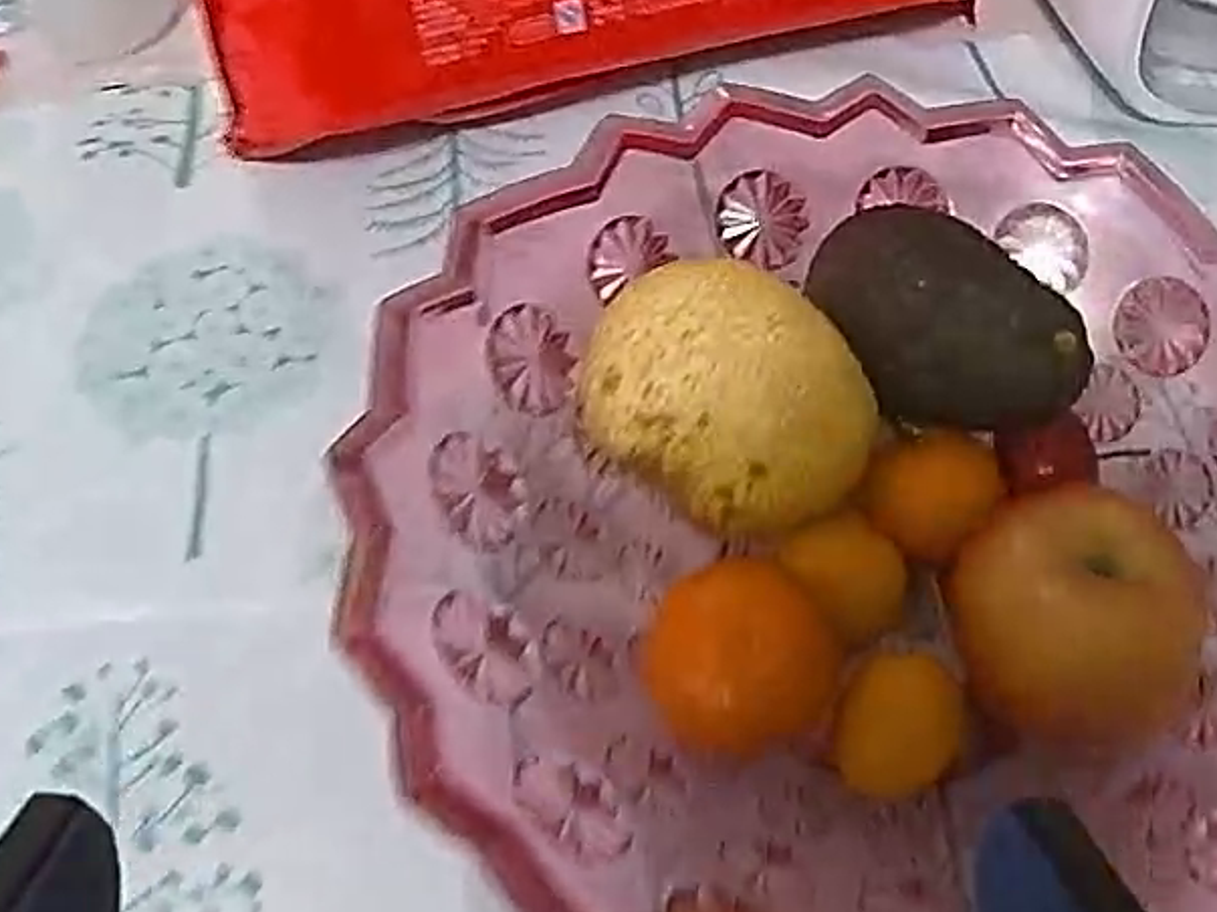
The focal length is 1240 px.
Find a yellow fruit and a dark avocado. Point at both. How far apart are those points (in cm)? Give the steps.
Yellow fruit: pixel (719, 392), depth: about 27.6 cm
Dark avocado: pixel (945, 319), depth: about 29.6 cm
Difference in the image plane: about 6.5 cm
Depth difference = 29.6 - 27.6 = 2.0 cm
Straight-line distance = sqrt(difference in the image plane^2 + depth difference^2) = sqrt(6.5^2 + 2.0^2) = 6.8 cm
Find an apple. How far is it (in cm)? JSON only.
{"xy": [1072, 612], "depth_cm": 25.8}
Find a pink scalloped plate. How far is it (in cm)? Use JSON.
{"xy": [1163, 327], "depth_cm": 32.6}
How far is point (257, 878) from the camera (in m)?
0.292
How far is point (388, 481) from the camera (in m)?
0.277
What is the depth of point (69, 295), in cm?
40.3
